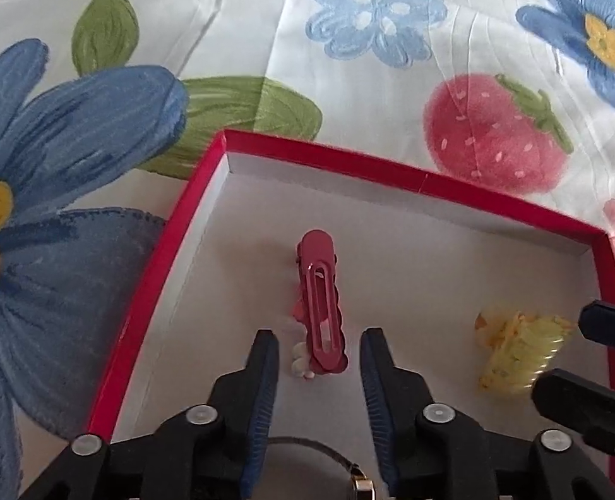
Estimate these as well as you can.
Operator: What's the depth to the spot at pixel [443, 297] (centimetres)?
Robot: 16.7cm or so.
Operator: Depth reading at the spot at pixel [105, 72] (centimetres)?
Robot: Around 19.4cm.
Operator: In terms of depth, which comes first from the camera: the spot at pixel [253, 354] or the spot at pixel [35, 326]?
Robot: The spot at pixel [253, 354], it seems.
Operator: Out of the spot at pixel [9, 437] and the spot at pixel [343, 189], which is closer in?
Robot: The spot at pixel [9, 437], by the look of it.
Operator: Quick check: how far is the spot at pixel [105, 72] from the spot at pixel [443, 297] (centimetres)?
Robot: roughly 22.5cm
